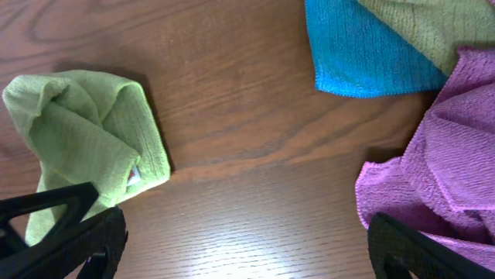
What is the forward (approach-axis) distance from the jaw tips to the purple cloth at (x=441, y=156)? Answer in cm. For the fingertips to be even with the purple cloth at (x=441, y=156), the arm must advance 9.4 centimetres.
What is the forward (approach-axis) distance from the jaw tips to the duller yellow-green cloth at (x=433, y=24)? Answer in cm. For the fingertips to be even with the duller yellow-green cloth at (x=433, y=24), the arm must advance 15.4 centimetres.
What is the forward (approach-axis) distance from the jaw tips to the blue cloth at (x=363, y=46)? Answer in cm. For the fingertips to be even with the blue cloth at (x=363, y=46), the arm must advance 16.9 centimetres.
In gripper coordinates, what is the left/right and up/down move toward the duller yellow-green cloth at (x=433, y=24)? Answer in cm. The alignment correction needed for the duller yellow-green cloth at (x=433, y=24) in the tool frame is 15.4 centimetres right and 7.1 centimetres up.
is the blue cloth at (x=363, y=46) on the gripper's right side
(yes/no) yes
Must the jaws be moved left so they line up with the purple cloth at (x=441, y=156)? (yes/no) no
